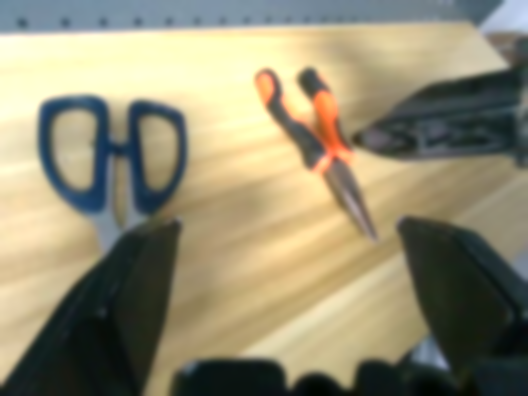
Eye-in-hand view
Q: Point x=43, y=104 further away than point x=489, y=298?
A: yes
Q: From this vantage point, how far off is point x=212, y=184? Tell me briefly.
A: Along the camera's viewing axis, point x=212, y=184 is 205 mm out.
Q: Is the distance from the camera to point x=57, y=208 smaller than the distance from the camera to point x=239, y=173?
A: yes
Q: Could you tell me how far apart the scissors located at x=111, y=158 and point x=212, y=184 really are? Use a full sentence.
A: The straight-line distance between the scissors located at x=111, y=158 and point x=212, y=184 is 59 mm.
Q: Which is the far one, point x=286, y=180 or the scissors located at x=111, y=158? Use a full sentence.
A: From the camera's viewpoint, the farther of point x=286, y=180 and the scissors located at x=111, y=158 is point x=286, y=180.
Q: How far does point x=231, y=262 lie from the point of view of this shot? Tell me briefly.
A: The photo places point x=231, y=262 at a depth of 190 mm.
